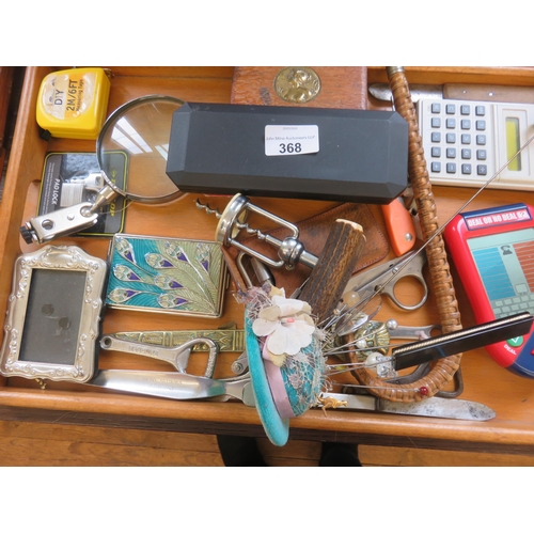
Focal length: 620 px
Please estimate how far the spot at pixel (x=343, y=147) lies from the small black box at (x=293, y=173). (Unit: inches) Approximately 1.7 in.
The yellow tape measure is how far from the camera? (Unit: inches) Approximately 21.0 in.
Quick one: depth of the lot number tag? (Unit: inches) Approximately 18.9 in.
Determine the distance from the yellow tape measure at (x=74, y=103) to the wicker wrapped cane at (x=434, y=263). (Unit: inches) Approximately 13.0 in.
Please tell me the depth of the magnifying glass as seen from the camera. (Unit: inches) Approximately 21.1 in.
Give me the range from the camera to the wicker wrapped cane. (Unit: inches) Approximately 19.3 in.
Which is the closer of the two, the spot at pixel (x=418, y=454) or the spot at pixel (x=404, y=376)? The spot at pixel (x=404, y=376).
